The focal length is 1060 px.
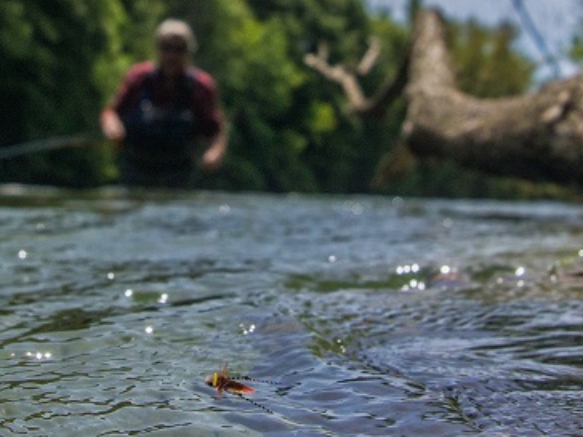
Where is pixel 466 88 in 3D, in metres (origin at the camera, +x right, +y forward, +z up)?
(5.55, 33.05, 4.10)

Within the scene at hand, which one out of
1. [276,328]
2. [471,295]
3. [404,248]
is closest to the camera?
[276,328]

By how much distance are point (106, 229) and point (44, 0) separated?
1328 inches

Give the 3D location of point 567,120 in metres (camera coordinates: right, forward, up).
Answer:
(1.98, 7.44, 0.70)

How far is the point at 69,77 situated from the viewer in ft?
126

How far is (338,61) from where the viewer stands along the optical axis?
7456 cm

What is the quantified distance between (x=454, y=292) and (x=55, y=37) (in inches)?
1375

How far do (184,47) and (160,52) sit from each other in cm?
34

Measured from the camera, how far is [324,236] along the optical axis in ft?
19.2

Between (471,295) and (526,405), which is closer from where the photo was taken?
(526,405)

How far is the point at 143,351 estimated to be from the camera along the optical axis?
2270mm

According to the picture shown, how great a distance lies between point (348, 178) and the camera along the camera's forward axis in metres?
76.0

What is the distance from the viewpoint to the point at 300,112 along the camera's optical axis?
73.4m

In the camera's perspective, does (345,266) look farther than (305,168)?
No

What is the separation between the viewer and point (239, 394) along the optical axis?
6.22 feet

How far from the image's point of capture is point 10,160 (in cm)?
3669

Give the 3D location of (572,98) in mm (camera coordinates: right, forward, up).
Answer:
(2041, 7517, 870)

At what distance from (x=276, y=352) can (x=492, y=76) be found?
120 ft

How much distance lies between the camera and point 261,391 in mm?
1942

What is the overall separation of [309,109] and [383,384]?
7157cm

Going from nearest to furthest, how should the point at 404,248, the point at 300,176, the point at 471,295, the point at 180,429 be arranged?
the point at 180,429 < the point at 471,295 < the point at 404,248 < the point at 300,176

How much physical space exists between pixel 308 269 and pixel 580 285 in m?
1.14
